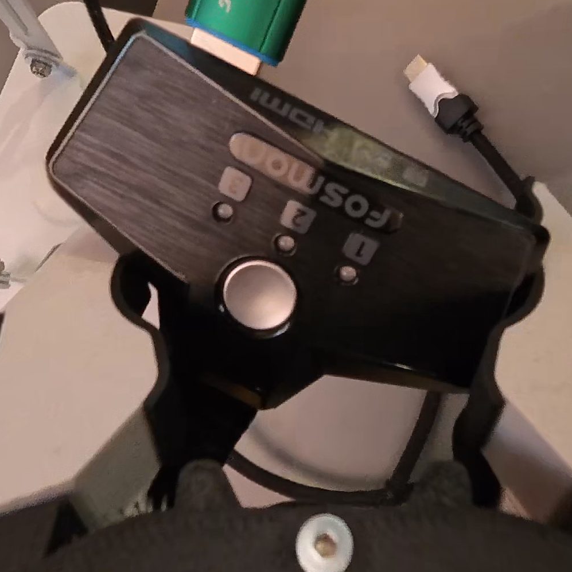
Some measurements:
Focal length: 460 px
1. Measured from the camera, is the small white-and-black plug @ (433,92) farther than the black HDMI switch @ (284,210)?
A. No B. Yes
B
2. Is pixel (205,41) or is pixel (376,439) the farther one from the camera?
A. pixel (376,439) B. pixel (205,41)
A
3. Which would the camera see as farther away: pixel (216,140) or pixel (371,120)?
A. pixel (371,120) B. pixel (216,140)
A
4. So how far is the black HDMI switch @ (284,210) from pixel (376,439)?
A. 19.7 cm B. 11.4 cm
A
5. Say the depth of pixel (189,126).
A. 8.3 cm B. 3.9 cm
A
6. Let me check the distance from the small white-and-black plug @ (433,92) to pixel (205,41).
A. 4.0 cm B. 6.8 cm C. 11.5 cm D. 19.4 cm
D
